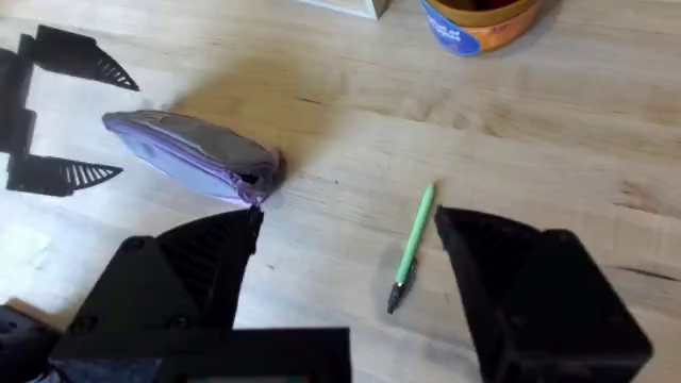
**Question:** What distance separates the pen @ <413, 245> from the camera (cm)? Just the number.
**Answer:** 42.4

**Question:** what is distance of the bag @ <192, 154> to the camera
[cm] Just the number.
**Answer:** 41.4

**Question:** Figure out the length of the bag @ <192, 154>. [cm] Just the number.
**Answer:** 21.2

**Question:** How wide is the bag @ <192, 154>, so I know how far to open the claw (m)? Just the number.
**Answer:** 0.075

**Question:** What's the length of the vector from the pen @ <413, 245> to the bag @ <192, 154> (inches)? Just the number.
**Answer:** 10.1

